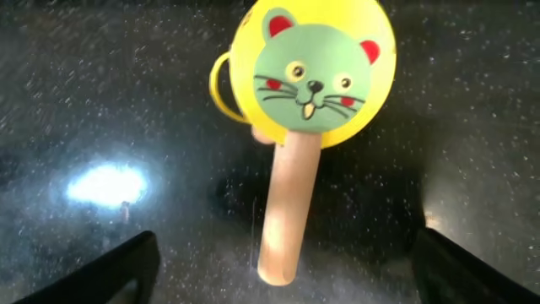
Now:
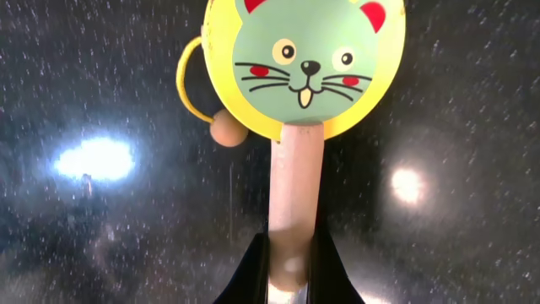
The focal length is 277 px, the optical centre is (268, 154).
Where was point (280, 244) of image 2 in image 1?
moved
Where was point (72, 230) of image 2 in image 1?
[105, 253]
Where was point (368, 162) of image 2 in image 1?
[375, 201]
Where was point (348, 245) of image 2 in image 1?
[358, 276]
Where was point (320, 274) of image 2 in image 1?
on the gripper
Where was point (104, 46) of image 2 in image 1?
[154, 95]
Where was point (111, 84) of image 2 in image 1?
[157, 125]
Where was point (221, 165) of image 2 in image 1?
[246, 199]
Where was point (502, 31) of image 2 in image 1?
[484, 97]
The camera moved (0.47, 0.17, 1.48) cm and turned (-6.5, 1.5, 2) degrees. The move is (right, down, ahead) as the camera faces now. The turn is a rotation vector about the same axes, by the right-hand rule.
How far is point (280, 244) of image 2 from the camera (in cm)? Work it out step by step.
Match in image 1: it moved, so can't triangulate
Depth by eye ≈ 8.4 cm
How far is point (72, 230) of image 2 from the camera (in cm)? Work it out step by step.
Match in image 1: (105, 253)
Lens distortion: small
With the camera's turn undone = (105, 253) rotated by (6.5, -1.5, -2) degrees = (104, 226)
Disparity in x = 104 - 72 = 32 px
Pixels from centre = 104 - 268 = -164 px
Depth = (focal length · move right - pixels from centre · move ahead) / disparity = (277 · 0.47 - (-164) · 1.48) / 32 = (130.19 - (-242.72)) / 32 = 372.91 / 32 = 11.7 cm
